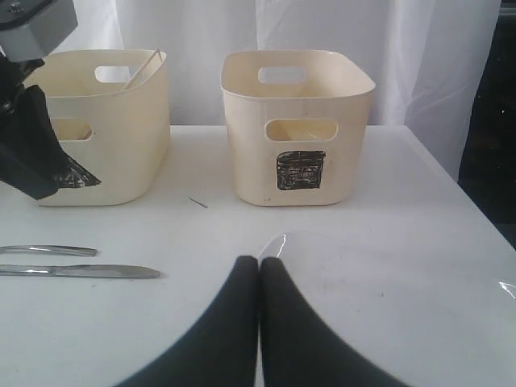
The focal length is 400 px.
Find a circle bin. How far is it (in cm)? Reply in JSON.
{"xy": [296, 133], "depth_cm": 51.3}
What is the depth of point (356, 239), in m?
0.422
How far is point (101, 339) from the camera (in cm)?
31.8
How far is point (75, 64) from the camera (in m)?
0.618
